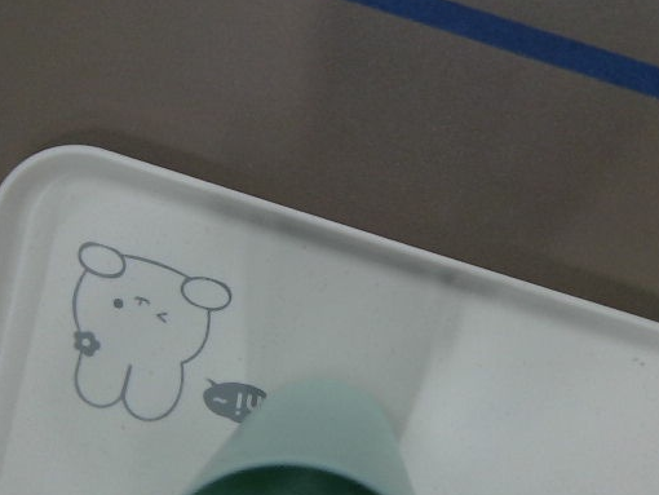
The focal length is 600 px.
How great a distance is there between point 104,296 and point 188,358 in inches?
1.56

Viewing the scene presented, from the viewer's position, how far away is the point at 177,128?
221 mm

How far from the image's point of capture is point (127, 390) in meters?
0.234

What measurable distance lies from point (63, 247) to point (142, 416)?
0.236ft

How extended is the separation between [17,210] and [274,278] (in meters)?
0.098

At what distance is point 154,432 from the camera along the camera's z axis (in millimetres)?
236

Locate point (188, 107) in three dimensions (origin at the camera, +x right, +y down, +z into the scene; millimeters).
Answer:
(-52, -51, 220)

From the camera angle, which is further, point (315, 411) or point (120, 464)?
point (120, 464)

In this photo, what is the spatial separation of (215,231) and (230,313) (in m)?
0.031

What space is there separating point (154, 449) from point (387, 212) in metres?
0.130

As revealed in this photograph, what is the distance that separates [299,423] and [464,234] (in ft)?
0.295

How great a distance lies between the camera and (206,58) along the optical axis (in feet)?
0.711

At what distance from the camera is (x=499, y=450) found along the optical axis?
227 millimetres

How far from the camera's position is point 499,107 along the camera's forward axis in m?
0.211

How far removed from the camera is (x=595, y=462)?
224 mm

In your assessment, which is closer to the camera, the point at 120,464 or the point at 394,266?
the point at 394,266

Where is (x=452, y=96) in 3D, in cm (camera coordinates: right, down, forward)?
(4.4, -5.4, 21.2)

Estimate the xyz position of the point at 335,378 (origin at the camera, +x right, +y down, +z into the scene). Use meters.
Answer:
(0.002, 0.050, 0.227)

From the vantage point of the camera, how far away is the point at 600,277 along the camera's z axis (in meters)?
0.217

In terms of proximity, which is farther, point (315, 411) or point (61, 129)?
point (61, 129)

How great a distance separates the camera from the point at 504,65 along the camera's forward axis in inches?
8.24
